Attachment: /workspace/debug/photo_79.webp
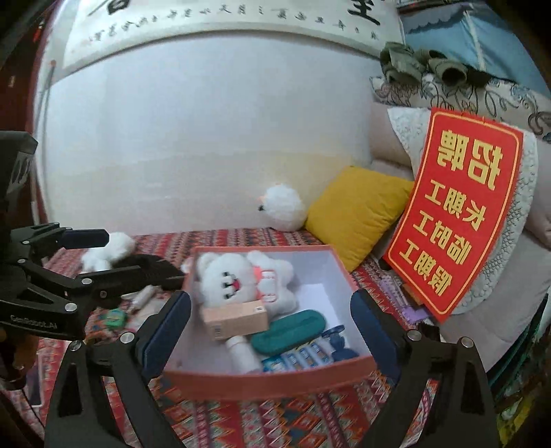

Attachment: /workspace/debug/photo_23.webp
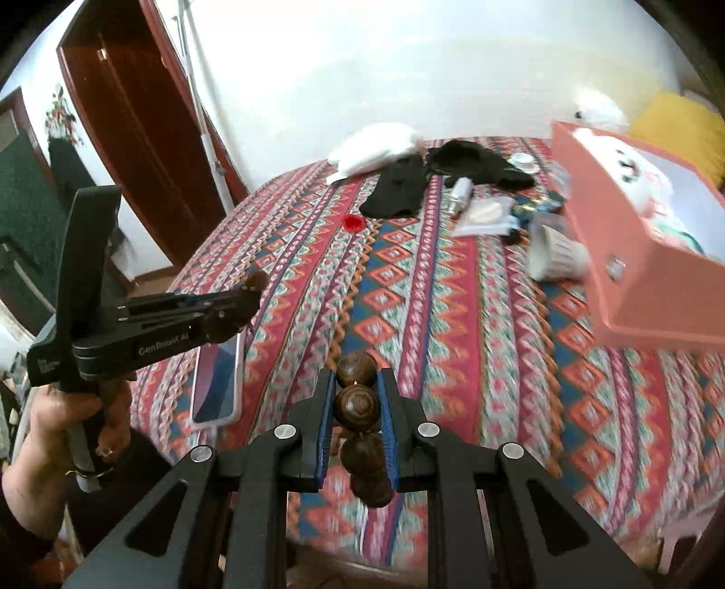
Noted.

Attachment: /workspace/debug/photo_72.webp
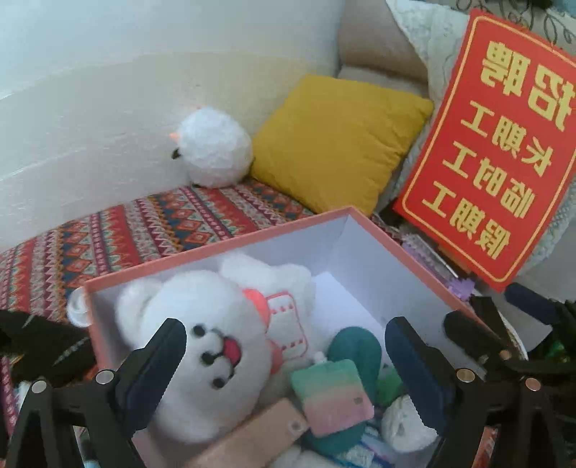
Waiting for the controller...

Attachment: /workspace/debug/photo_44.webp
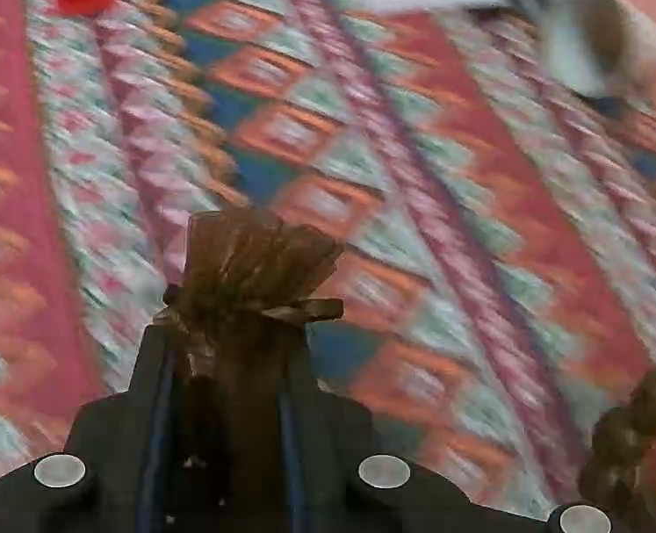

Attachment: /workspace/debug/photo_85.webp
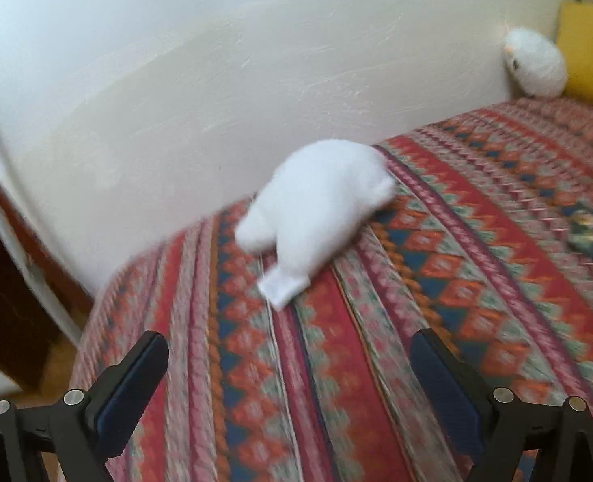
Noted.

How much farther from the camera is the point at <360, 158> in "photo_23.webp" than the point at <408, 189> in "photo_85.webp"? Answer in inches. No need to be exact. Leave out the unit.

6

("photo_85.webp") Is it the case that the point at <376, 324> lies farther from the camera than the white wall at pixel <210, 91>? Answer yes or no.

no

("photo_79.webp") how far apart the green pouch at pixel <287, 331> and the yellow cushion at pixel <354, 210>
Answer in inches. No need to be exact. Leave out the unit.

19

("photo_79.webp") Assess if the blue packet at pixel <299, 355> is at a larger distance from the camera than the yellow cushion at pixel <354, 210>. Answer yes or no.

no

